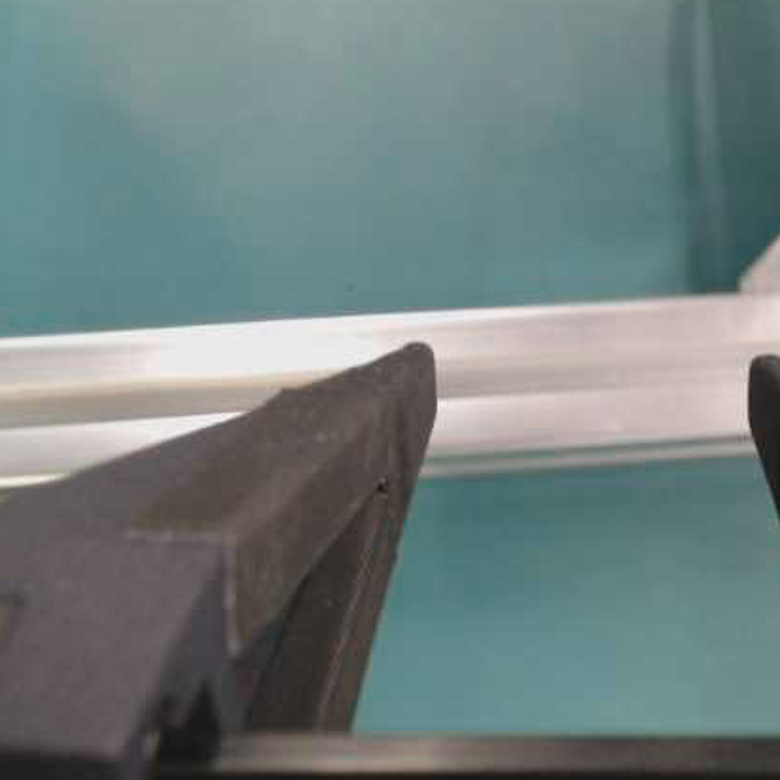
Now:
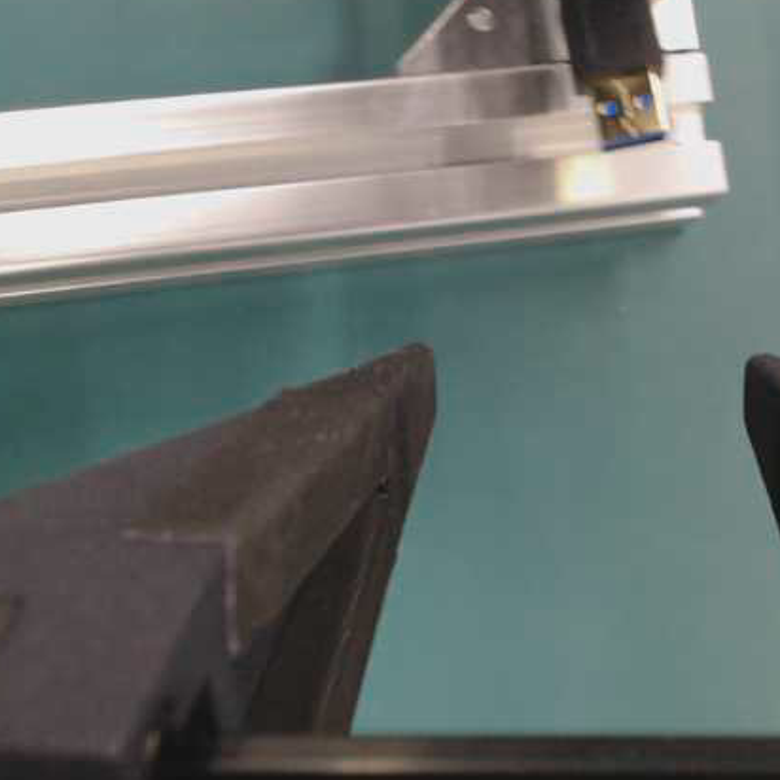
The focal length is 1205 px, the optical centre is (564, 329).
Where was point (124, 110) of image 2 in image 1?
[504, 318]
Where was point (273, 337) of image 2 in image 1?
[607, 528]
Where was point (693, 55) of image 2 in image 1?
out of view
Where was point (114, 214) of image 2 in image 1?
[493, 410]
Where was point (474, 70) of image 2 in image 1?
out of view
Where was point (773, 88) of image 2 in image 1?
out of view
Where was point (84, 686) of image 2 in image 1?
on the gripper
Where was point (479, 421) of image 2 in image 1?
out of view
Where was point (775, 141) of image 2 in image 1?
out of view
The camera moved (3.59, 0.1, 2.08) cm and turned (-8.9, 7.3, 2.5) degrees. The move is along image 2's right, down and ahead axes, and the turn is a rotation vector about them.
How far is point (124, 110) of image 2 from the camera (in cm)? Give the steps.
In image 1: (504, 318)
Lens distortion: small
Without the rotation = (504, 318) rotated by (8.9, -7.3, -2.5) degrees = (341, 133)
Parallax in x = 341 - 124 = 217 px
Pixels from centre = 341 - 564 = -223 px
Depth = (focal length × move right - pixels from centre × move ahead) / parallax = (1205 × 3.59 - (-223) × 2.08) / 217 = (4325.95 - (-463.84)) / 217 = 4789.79 / 217 = 22.1 cm
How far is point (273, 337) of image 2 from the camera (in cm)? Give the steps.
In image 1: (607, 528)
Lens distortion: small
Without the rotation = (607, 528) rotated by (8.9, -7.3, -2.5) degrees = (458, 340)
Parallax in x = 458 - 273 = 185 px
Pixels from centre = 458 - 564 = -106 px
Depth = (focal length × move right - pixels from centre × move ahead) / parallax = (1205 × 3.59 - (-106) × 2.08) / 185 = (4325.95 - (-220.48)) / 185 = 4546.43 / 185 = 24.6 cm
